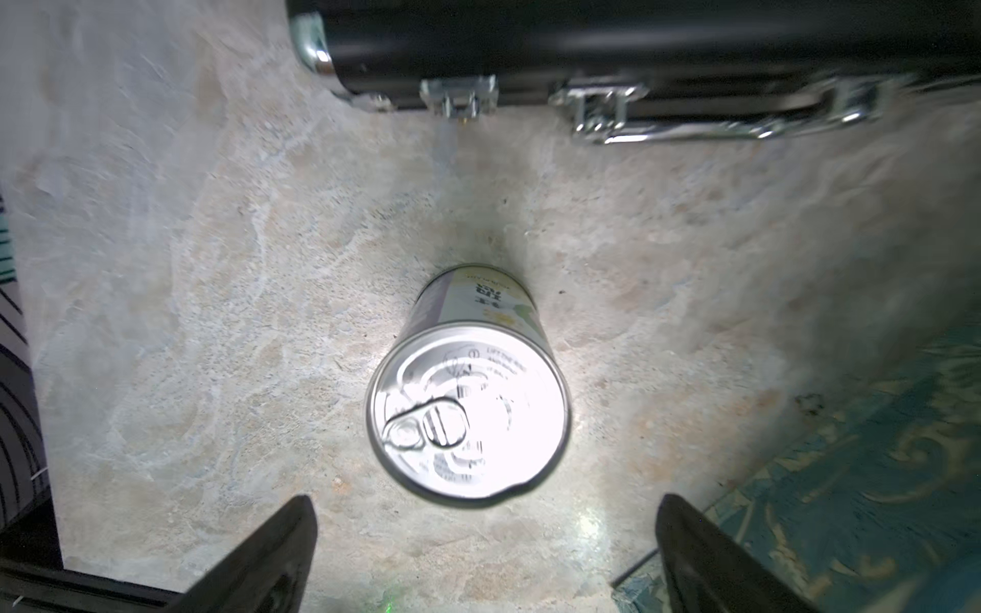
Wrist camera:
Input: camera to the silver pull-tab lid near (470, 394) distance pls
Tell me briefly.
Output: The camera is 12.2 cm from the silver pull-tab lid near (470, 394).
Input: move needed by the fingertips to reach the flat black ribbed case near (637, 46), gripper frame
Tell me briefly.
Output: Roughly 4.7 cm to the right, 10.9 cm up and 6.7 cm forward.
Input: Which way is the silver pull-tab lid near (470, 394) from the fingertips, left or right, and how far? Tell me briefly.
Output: Roughly 0.5 cm to the left.
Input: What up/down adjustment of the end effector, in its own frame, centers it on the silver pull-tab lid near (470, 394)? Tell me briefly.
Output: Go 0.9 cm up.
